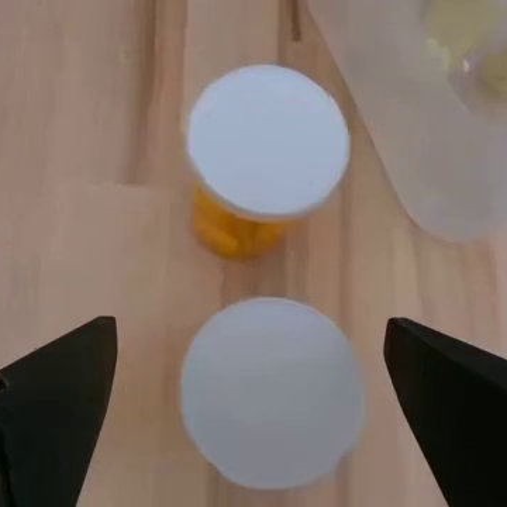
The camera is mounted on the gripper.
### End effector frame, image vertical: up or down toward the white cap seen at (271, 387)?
down

